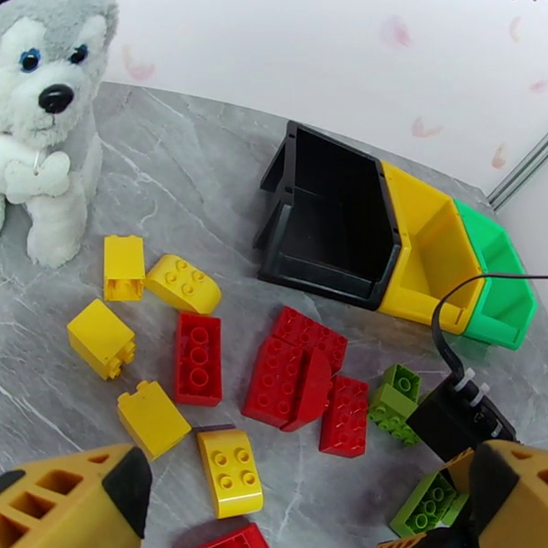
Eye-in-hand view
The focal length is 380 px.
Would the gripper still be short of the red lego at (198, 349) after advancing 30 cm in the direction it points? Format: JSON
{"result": false}
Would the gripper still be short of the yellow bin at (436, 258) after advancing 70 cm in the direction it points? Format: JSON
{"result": false}
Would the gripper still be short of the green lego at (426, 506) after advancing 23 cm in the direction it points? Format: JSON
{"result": false}
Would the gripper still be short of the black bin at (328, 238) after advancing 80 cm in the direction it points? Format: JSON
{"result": false}
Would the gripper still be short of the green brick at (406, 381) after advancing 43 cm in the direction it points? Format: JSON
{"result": false}
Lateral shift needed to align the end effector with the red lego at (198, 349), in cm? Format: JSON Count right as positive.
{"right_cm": -8.1}
